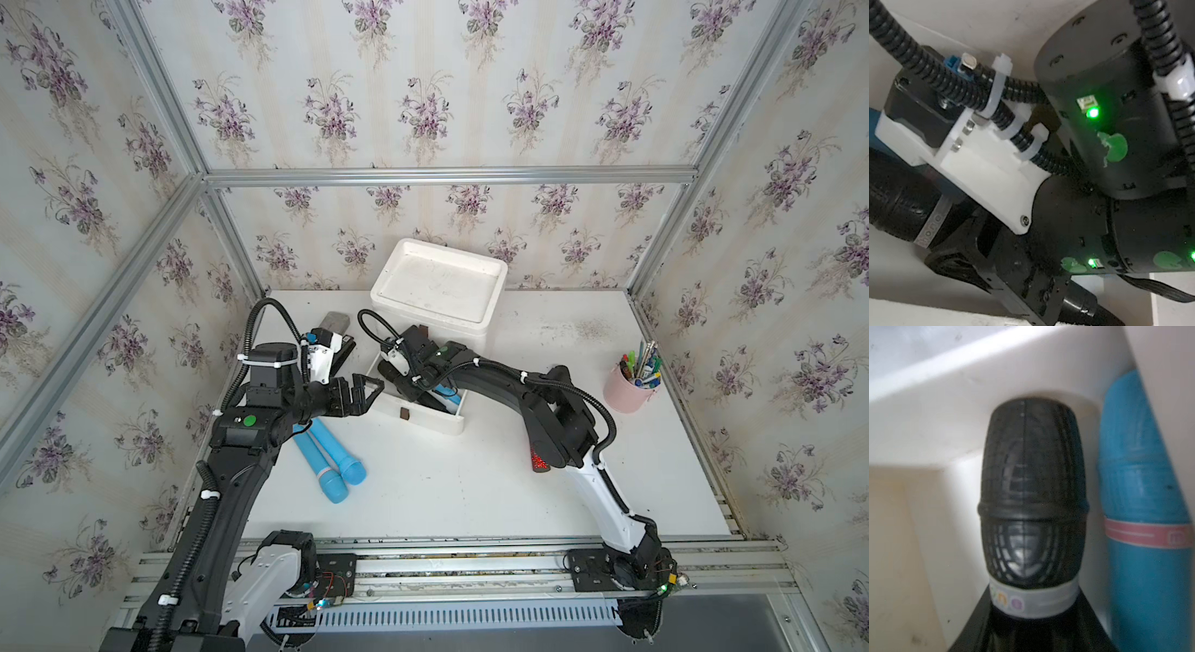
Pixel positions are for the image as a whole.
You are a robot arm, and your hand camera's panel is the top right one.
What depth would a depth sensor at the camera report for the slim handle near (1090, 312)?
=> I'd estimate 11.6 inches.
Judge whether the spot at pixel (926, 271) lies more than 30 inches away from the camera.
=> no
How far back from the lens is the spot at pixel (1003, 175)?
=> Roughly 9.0 inches from the viewpoint.
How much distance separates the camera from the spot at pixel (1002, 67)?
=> Close to 8.0 inches.
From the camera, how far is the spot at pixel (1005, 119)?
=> It's roughly 8.1 inches from the lens.
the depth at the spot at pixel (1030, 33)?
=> 9.1 inches from the camera.
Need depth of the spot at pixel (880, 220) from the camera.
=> About 11.8 inches from the camera.
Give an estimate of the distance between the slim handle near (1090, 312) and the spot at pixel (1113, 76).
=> About 7.6 inches apart.
